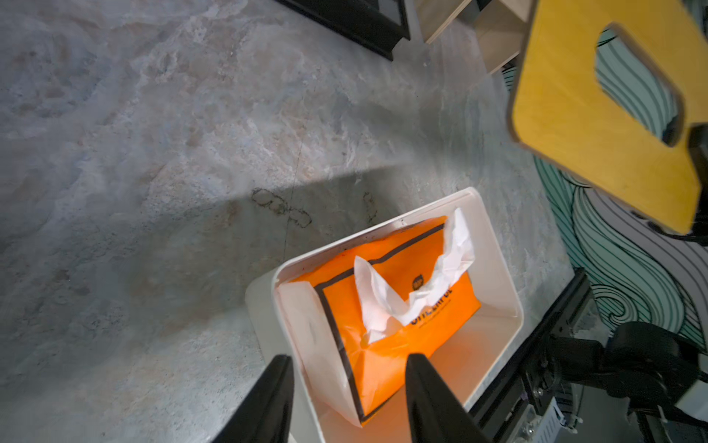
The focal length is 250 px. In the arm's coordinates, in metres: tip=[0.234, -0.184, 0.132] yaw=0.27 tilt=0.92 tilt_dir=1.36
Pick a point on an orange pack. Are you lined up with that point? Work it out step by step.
Orange pack: pixel (402, 256)
Going straight down, the gripper lands at: (267, 338)
Gap right in the image ≈ 0.069 m
Gap up in the image ≈ 0.055 m
Image right, in the arm's axes = (cos(yaw), sin(yaw)) = (cos(0.27), sin(0.27)) = (0.964, 0.267)
Image up, in the arm's axes = (-sin(yaw), cos(yaw)) = (-0.267, 0.964)
Move = gap right × image right + gap up × image up = 0.069 × (0.964, 0.267) + 0.055 × (-0.267, 0.964) = (0.052, 0.071) m
Goal = tip + move = (0.234, -0.184) + (0.052, 0.071) = (0.286, -0.113) m
Distance to move = √(0.052² + 0.071²) = 0.088 m
Lined up (within 0.02 m)? 0.088 ≥ 0.02, so no
